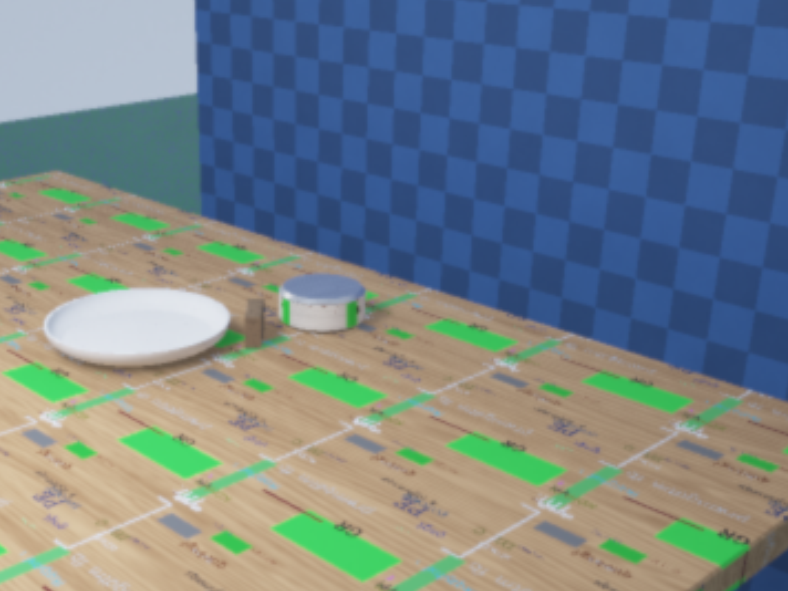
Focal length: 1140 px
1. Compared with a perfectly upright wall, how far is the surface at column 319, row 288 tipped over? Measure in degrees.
89
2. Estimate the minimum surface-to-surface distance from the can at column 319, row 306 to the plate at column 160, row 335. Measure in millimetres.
54
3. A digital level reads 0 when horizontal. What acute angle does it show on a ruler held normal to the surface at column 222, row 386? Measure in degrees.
90
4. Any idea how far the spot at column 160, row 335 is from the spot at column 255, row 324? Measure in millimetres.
95
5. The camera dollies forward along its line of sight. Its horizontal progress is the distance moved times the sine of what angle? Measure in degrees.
71
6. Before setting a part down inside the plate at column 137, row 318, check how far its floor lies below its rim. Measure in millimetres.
17
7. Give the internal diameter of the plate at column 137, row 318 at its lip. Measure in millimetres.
167
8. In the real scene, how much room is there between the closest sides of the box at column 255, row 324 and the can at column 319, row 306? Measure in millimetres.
19
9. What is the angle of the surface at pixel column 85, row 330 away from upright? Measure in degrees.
88
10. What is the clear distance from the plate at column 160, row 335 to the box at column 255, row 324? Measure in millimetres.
15
